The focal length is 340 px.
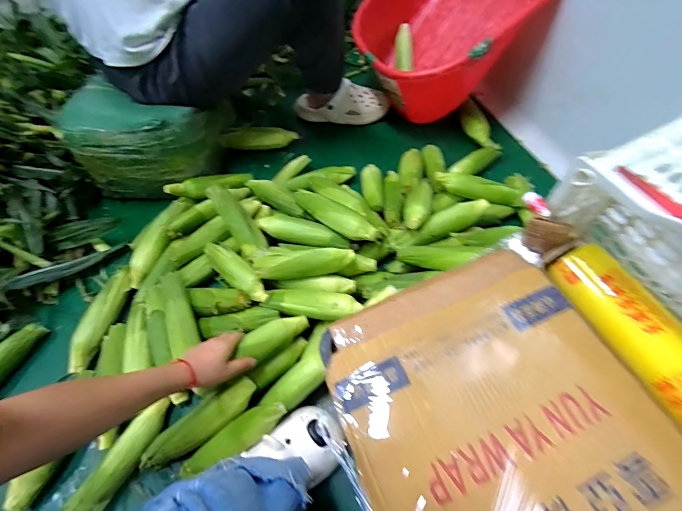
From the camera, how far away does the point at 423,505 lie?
341 mm

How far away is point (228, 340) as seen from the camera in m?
0.60

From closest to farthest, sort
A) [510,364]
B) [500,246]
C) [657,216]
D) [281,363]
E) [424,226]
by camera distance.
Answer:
[657,216]
[510,364]
[500,246]
[281,363]
[424,226]

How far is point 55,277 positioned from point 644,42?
174.6 centimetres

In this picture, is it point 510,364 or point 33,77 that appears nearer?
point 510,364

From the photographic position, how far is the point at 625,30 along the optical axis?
106.2 cm

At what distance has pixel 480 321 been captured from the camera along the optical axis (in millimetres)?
436

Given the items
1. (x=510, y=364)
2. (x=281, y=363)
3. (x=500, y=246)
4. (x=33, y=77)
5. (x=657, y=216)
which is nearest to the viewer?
(x=657, y=216)

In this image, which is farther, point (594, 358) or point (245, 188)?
point (245, 188)

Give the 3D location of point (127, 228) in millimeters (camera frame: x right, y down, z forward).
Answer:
(-535, -68, 859)

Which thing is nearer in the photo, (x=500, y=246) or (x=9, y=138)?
(x=500, y=246)

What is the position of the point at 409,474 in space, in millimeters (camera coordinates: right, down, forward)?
(71, 229, 357)

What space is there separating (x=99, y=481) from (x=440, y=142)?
3.830 feet

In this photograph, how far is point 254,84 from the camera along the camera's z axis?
1119mm

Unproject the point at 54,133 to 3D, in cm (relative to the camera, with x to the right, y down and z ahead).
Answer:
(-76.0, -32.3, 91.0)

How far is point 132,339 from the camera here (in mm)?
701

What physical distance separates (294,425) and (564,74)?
1.39 metres

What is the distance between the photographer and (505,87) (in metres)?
1.05

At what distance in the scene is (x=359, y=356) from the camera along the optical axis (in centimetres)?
41.7

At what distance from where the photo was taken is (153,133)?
2.502ft

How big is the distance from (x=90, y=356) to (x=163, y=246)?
0.26 m

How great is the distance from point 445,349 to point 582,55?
49.65 inches

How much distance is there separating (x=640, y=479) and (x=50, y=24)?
5.969 ft
